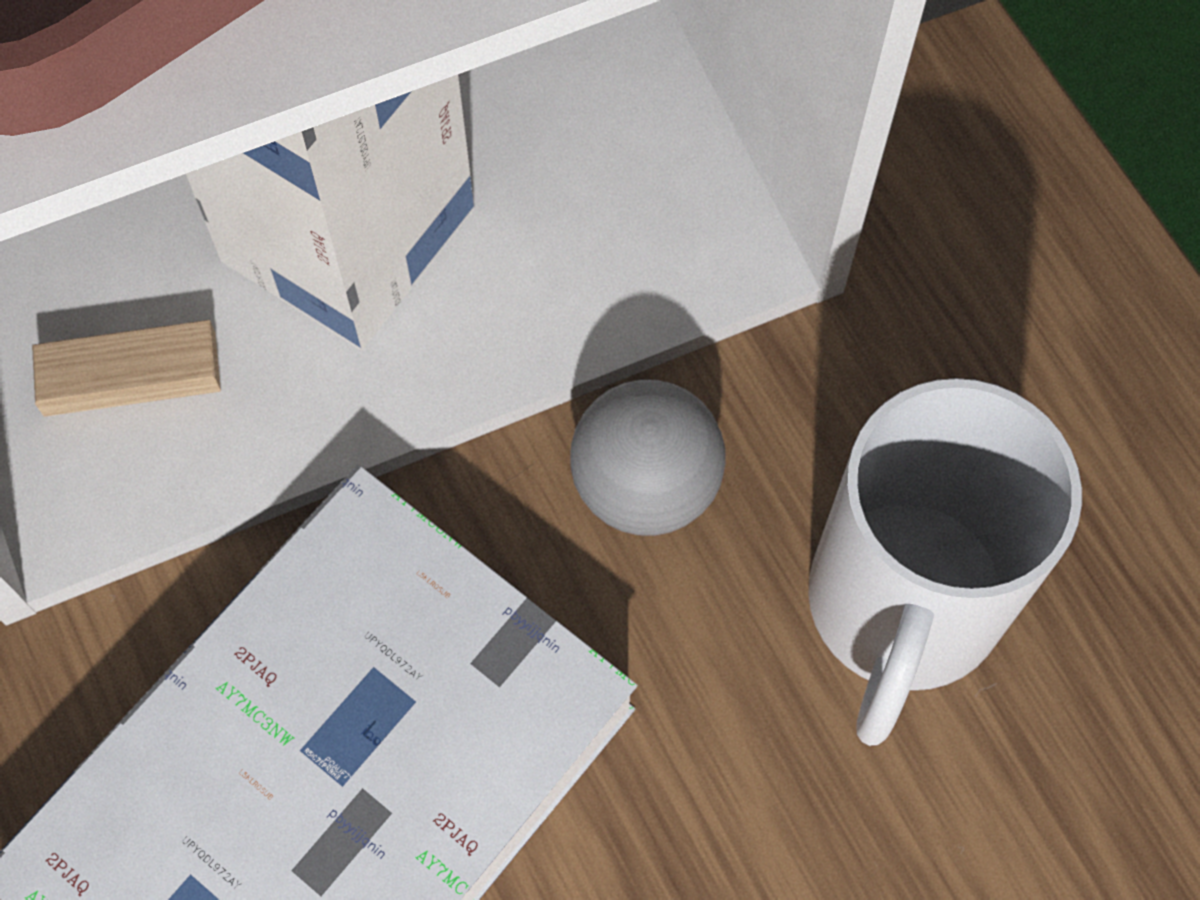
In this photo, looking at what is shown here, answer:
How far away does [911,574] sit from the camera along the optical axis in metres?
0.574

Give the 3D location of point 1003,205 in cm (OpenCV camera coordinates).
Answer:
(16.3, -9.9, 75.1)

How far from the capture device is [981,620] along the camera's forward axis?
597 mm

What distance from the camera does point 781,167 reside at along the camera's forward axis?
71.1 cm

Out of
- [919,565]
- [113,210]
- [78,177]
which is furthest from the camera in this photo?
[113,210]

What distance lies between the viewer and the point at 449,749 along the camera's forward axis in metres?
0.633

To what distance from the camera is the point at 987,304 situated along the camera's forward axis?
73.5 cm

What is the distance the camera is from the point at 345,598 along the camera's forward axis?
2.141 feet

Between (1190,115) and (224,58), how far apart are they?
149.8cm

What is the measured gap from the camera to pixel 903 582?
57.7 cm

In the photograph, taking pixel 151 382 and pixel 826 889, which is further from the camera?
pixel 151 382

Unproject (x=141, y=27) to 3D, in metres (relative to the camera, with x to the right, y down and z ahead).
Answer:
(-0.112, -0.104, 0.456)

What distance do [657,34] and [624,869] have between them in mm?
338

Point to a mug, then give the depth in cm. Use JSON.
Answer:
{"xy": [949, 523], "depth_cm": 69.7}

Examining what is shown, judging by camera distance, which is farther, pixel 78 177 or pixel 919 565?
pixel 919 565

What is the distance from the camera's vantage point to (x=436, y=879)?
0.617 m

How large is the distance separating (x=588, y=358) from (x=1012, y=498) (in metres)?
0.170

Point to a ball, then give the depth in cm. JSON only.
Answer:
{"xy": [647, 457], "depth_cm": 65.1}

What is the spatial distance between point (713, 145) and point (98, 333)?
0.829 feet
